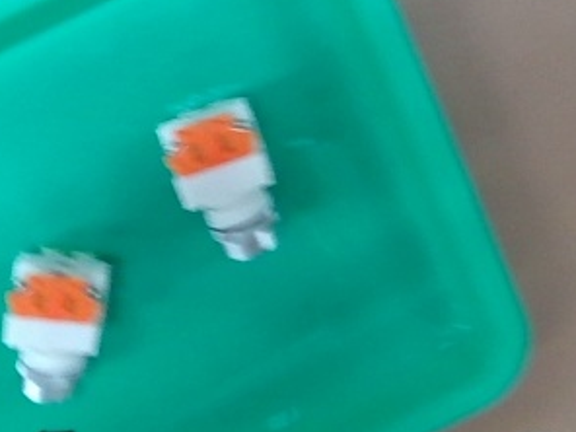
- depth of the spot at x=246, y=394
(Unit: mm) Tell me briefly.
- The distance from the camera to the spot at x=246, y=394 is 378 millimetres.
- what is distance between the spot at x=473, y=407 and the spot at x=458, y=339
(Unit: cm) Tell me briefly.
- The distance separating the spot at x=473, y=407 and the spot at x=458, y=339 is roughly 3.3 centimetres.
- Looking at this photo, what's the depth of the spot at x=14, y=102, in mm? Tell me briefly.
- The spot at x=14, y=102 sits 319 millimetres from the camera.
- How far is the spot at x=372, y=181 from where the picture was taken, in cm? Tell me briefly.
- The distance from the camera to the spot at x=372, y=181 is 34.3 centimetres.
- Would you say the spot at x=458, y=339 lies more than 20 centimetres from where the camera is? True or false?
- true
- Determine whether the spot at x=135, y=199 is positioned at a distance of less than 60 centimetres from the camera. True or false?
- true
